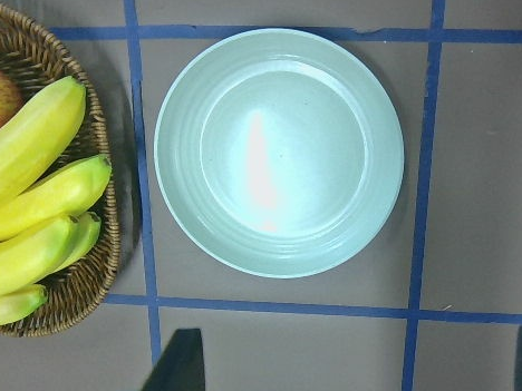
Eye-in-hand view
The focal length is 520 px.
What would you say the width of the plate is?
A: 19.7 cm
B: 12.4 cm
A

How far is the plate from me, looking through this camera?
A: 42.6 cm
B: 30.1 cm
A

